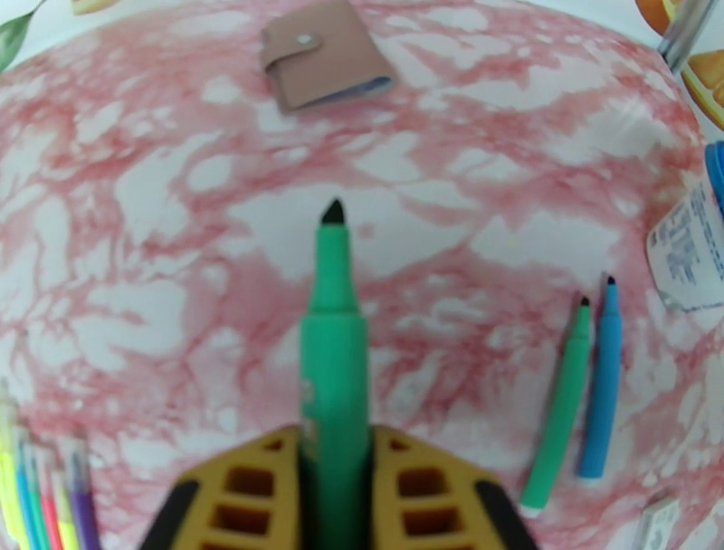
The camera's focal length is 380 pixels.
- measured depth of the point at <332, 80>: 22.0 centimeters
- viewer distance to the green marker near <333, 298>: 7.9 centimeters
- camera distance the point at <415, 104> minus the point at <433, 412>: 6.0 centimeters
- distance between the green marker near <333, 298> and the point at <478, 192>: 16.0 centimeters
- depth reading for the point at <473, 222>: 20.2 centimeters
- depth order the point at <478, 192> vs the point at <395, 487> - farther: the point at <478, 192>
- the point at <433, 412> to the point at <473, 222> straight line: 10.5 centimeters
- sensor-to-point at <328, 33> distance: 23.3 centimeters
